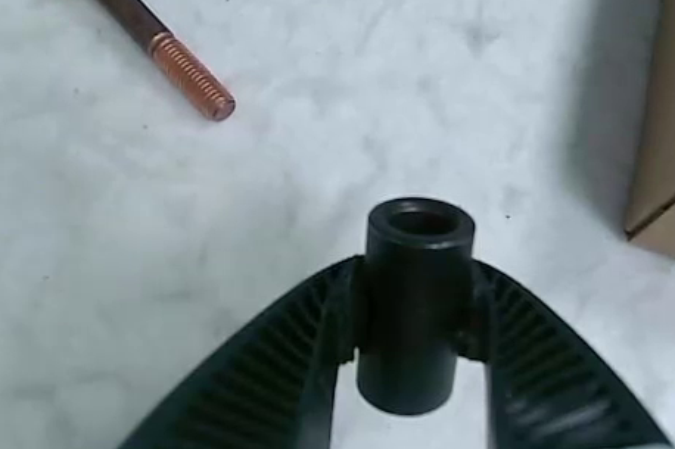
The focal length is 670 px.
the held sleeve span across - 2.5 cm
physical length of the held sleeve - 4.2 cm
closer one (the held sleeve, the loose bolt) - the held sleeve
